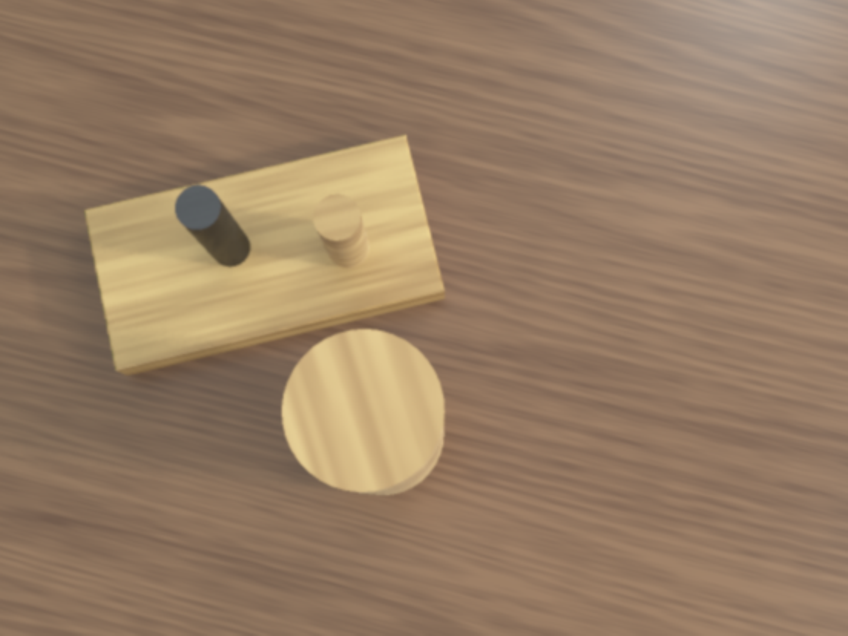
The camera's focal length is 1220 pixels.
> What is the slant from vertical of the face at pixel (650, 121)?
about 90 deg
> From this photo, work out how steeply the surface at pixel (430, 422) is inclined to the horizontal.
about 0 deg
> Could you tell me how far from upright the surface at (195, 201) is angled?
about 90 deg
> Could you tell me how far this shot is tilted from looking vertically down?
about 9 deg
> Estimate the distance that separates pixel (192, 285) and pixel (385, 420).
about 0.10 meters
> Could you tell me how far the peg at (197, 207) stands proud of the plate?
about 0.05 meters
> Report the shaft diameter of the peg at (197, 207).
about 0.01 meters
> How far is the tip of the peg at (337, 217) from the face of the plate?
about 0.04 meters
